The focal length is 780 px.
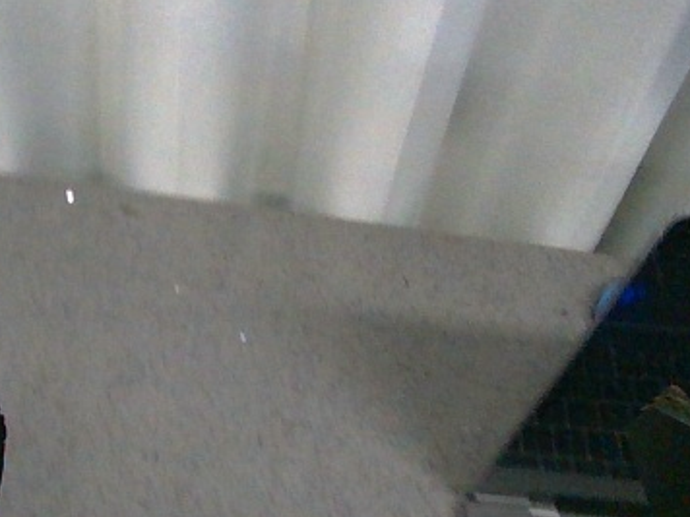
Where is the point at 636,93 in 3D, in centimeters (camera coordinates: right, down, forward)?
(18.6, -10.6, 52.2)

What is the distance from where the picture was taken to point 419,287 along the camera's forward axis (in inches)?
20.95

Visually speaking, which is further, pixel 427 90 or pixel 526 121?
pixel 526 121

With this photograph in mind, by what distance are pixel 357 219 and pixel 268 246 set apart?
78 mm

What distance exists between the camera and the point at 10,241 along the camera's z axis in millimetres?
484

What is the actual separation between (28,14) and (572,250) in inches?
16.73

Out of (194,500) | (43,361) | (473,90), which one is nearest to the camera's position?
(194,500)

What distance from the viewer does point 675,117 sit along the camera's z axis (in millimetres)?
564

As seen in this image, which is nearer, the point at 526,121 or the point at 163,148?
the point at 163,148

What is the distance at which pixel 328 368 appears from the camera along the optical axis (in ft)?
1.495

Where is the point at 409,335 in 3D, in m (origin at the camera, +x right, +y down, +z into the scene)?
(0.039, 0.049, 0.493)

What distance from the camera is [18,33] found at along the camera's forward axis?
0.486 metres

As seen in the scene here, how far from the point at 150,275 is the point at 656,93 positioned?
1.138ft

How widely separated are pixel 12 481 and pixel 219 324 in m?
0.154

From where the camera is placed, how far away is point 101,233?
20.08 inches

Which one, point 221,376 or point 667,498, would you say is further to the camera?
point 221,376

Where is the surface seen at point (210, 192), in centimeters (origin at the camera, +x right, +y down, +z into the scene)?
(-9.9, -4.8, 56.3)

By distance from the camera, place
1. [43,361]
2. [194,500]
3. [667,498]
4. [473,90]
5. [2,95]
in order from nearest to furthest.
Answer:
[667,498] → [194,500] → [43,361] → [2,95] → [473,90]

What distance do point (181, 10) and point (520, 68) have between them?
24.6 cm

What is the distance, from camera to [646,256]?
0.874 ft

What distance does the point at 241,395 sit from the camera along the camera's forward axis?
426 mm

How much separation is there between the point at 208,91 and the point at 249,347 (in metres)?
0.175

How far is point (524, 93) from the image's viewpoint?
1.895 feet
